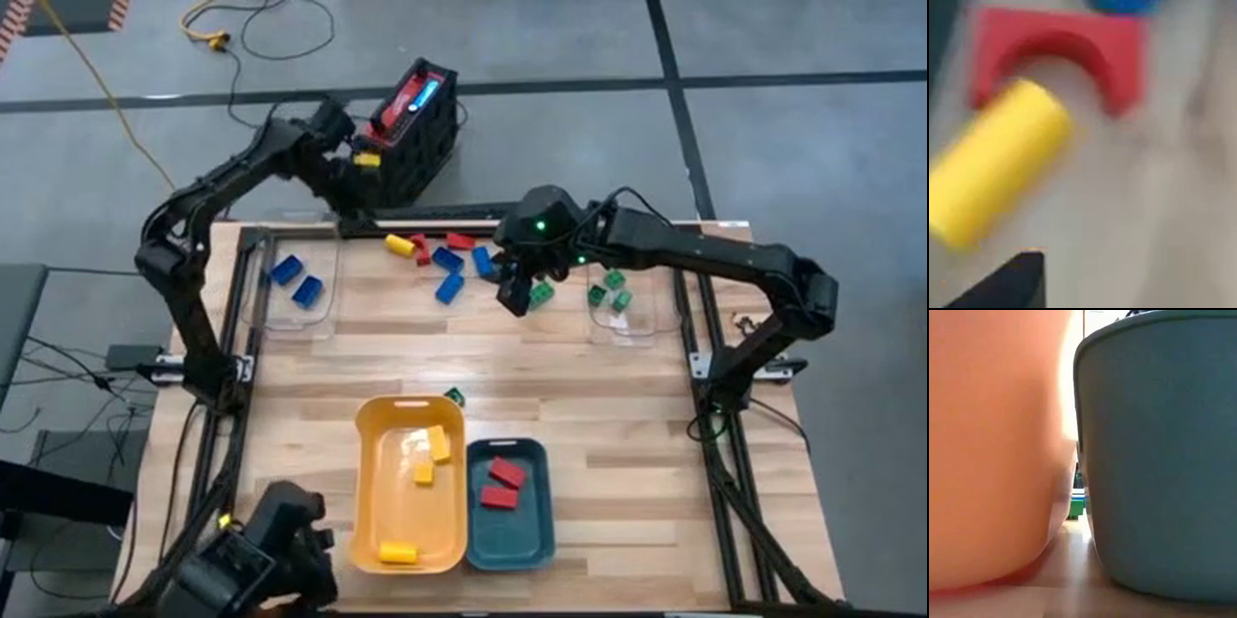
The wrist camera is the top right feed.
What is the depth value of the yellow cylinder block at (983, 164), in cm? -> 22.9
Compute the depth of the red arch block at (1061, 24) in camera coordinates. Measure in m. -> 0.240
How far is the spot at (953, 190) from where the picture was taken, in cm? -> 22.5
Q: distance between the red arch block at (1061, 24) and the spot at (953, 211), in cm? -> 7.4
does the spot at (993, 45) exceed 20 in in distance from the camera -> No.
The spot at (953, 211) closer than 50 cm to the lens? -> Yes.
